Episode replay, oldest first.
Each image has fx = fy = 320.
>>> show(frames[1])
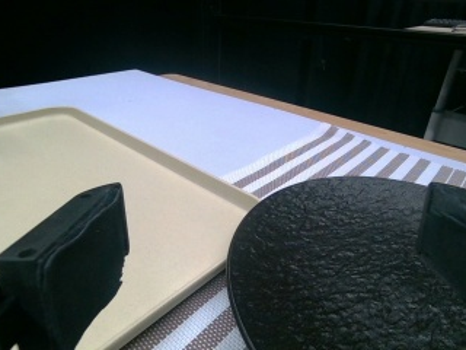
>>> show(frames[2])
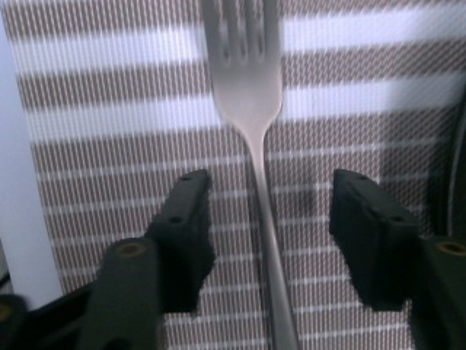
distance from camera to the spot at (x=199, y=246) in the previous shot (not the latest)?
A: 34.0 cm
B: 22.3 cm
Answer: B: 22.3 cm
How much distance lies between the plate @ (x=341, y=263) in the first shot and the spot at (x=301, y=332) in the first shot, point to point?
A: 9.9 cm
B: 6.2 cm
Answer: B: 6.2 cm
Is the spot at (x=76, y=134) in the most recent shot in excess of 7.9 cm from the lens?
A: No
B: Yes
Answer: B: Yes
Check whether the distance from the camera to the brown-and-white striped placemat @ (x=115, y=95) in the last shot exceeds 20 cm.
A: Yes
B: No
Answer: B: No
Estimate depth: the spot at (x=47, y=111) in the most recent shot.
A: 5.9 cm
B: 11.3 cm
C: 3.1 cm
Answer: B: 11.3 cm
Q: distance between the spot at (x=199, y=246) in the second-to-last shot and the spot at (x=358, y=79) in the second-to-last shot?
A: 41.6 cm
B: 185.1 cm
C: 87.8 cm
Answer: B: 185.1 cm
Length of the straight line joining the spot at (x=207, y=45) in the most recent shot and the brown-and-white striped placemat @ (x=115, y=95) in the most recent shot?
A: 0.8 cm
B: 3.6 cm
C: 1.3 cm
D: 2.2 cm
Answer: B: 3.6 cm
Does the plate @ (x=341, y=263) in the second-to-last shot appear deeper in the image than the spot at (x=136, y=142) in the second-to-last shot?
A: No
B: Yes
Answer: A: No
